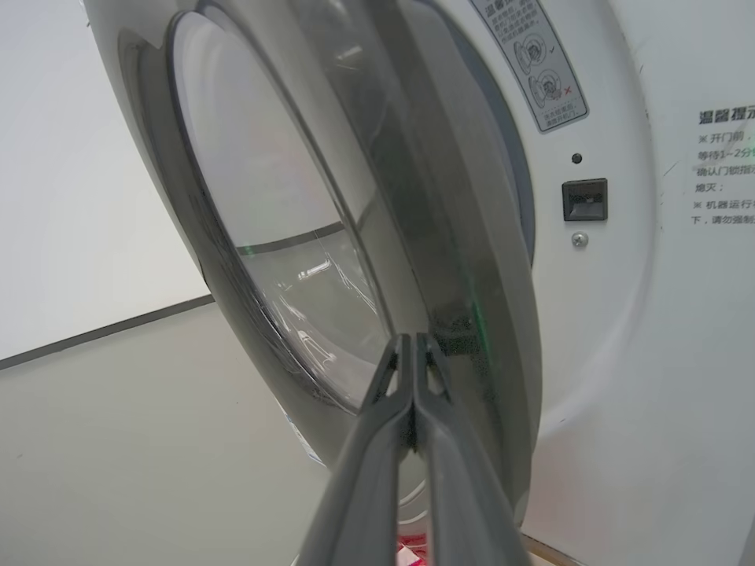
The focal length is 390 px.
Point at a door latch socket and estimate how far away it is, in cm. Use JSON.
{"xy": [586, 199], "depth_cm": 19.4}
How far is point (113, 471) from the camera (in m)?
0.803
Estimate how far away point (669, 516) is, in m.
0.231
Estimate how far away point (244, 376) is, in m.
1.008
